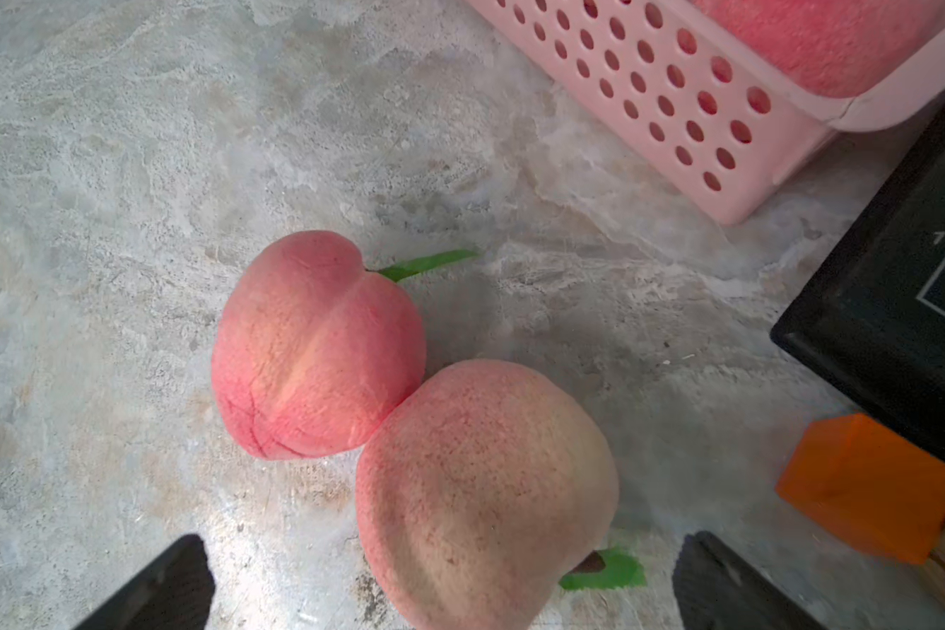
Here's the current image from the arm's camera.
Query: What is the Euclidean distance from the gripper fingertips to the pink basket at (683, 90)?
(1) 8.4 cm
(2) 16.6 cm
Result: 2
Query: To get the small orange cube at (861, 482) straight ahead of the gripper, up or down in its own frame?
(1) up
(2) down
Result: 2
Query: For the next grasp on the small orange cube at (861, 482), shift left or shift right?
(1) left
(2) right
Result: 2
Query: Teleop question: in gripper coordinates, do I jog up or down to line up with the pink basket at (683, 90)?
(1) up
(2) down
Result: 1
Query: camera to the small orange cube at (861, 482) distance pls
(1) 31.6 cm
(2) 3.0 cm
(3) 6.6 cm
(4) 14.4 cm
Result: 4
